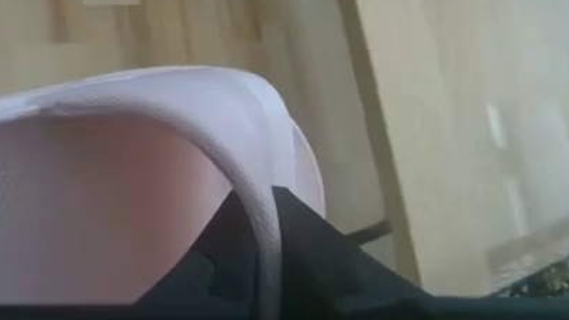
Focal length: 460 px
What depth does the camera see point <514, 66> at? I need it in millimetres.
It's roughly 282 millimetres from the lens.

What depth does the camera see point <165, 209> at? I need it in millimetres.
It's roughly 134 millimetres from the lens.

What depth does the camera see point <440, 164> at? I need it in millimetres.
It's roughly 235 millimetres from the lens.

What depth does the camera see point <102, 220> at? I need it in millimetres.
It's roughly 132 millimetres from the lens.

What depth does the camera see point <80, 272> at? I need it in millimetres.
It's roughly 134 millimetres from the lens.

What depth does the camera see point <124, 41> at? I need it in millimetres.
It's roughly 295 millimetres from the lens.

